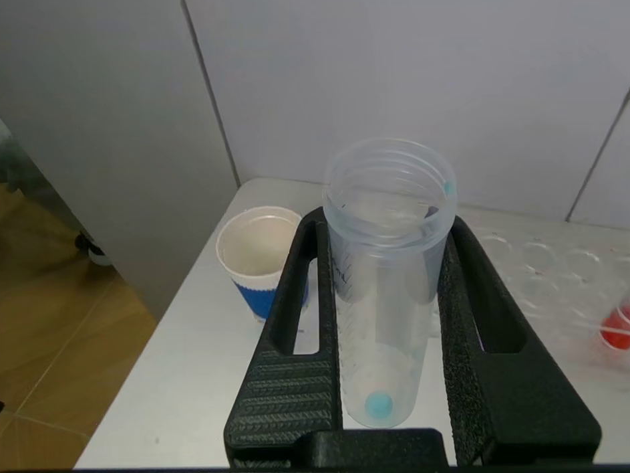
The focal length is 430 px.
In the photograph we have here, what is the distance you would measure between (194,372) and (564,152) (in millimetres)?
413

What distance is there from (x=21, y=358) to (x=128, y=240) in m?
0.777

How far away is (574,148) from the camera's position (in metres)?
0.396

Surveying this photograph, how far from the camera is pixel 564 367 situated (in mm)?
372

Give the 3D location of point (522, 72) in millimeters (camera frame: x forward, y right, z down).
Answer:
(362, 182, -143)

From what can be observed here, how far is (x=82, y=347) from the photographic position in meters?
1.359

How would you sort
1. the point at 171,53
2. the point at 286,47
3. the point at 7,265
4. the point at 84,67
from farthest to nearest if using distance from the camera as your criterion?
the point at 7,265
the point at 84,67
the point at 171,53
the point at 286,47

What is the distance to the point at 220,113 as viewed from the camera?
52.8 cm

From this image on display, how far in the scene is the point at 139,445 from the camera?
0.373 m

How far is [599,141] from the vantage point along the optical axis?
15.06 inches

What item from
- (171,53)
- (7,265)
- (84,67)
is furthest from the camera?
(7,265)

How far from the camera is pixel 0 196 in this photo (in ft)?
6.453

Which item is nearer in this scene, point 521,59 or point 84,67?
point 521,59

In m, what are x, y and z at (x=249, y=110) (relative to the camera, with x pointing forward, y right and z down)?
(0.502, -0.074, -0.145)

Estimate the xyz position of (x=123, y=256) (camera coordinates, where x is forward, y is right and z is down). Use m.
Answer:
(0.996, -0.424, 0.045)

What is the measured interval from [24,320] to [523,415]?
68.39 inches

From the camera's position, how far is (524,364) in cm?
7.2

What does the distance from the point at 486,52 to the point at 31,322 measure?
159.3 centimetres

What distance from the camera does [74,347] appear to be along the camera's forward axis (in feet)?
4.478

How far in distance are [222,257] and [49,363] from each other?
1.259 m

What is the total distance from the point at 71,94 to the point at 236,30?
0.324 m

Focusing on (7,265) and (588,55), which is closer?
(588,55)

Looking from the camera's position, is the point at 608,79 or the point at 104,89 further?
the point at 104,89
